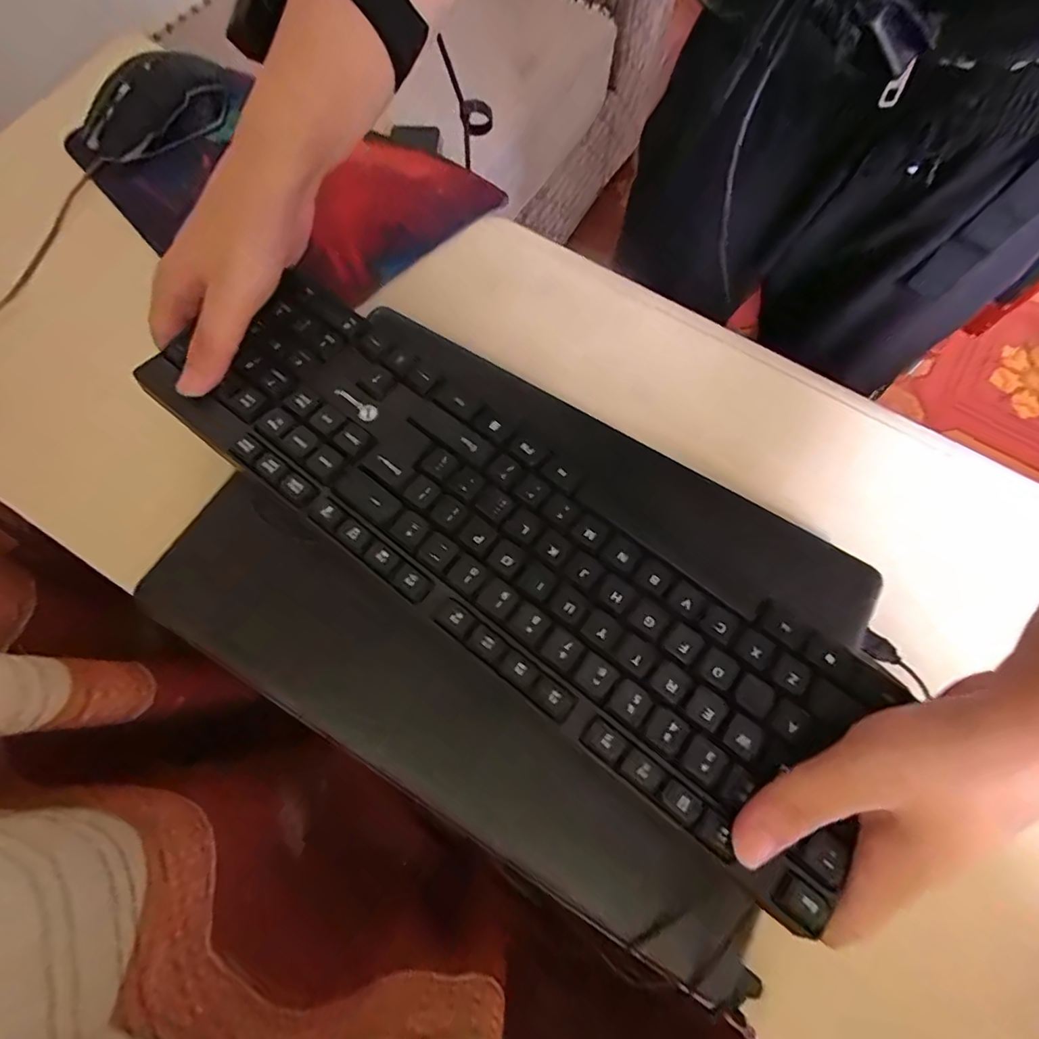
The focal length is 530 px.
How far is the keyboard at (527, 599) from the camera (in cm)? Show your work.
Edge pixels: (137, 368), (836, 739)
True size ≈ 40.3 cm
Size in pixels = √((836 − 137)² + (739 − 368)²) = 791 px
Depth = focal length × true size / size in pixels = 530 × 40.3 / 791 = 27.0 cm
